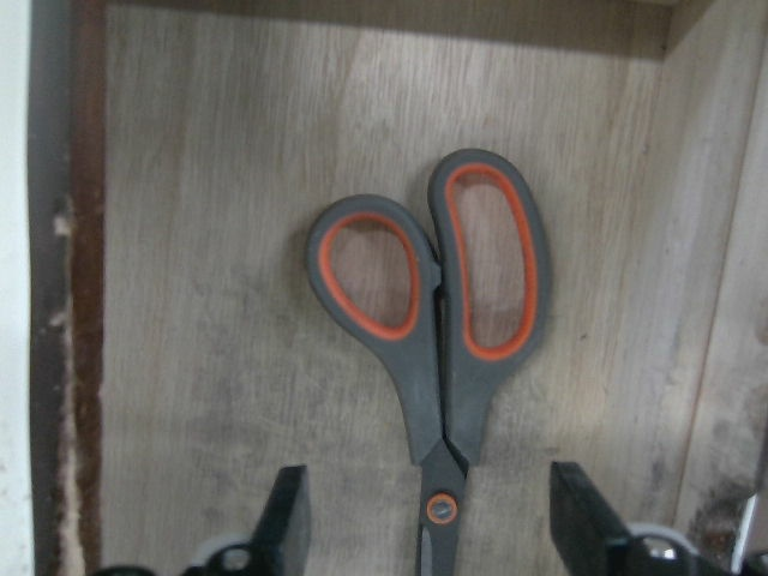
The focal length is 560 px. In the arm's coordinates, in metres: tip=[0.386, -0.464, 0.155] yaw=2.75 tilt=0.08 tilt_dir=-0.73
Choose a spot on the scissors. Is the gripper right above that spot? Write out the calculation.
Scissors: pixel (447, 375)
Going straight down, the gripper lands at: (428, 457)
Offset right in the picture ≈ 0.007 m
Offset up in the picture ≈ 0.029 m
Picture right, in the arm's axes = (cos(yaw), sin(yaw)) = (cos(2.75), sin(2.75)) = (-0.924, 0.382)
Picture up, in the arm's axes = (-sin(yaw), cos(yaw)) = (-0.382, -0.924)
Move = offset right * picture right + offset up * picture up = 0.007 * (-0.924, 0.382) + 0.029 * (-0.382, -0.924) = (-0.018, -0.024) m
Goal = tip + move = (0.386, -0.464) + (-0.018, -0.024) = (0.368, -0.488) m
Distance to move = sqrt((-0.018)^2 + (-0.024)^2) = 0.030 m
Lined up (within 0.02 m)? 0.030 >= 0.02, so no
